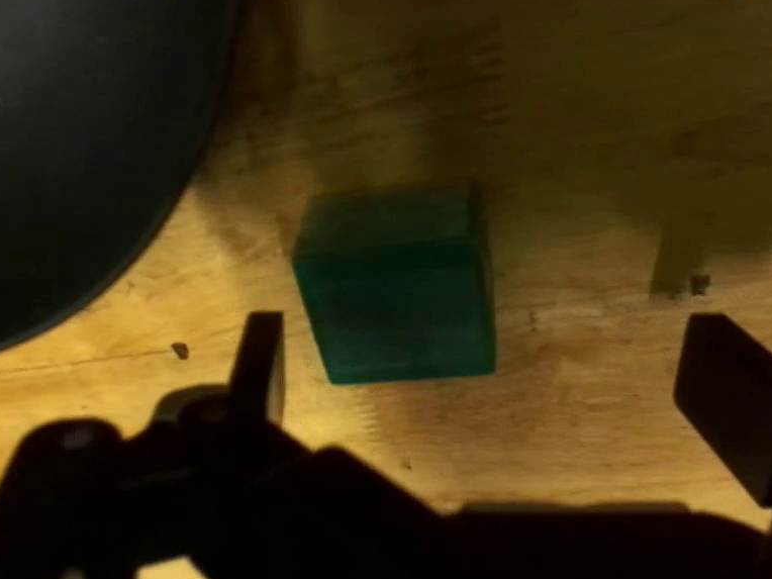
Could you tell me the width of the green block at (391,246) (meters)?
0.041 m
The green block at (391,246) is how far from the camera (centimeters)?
15.2 cm
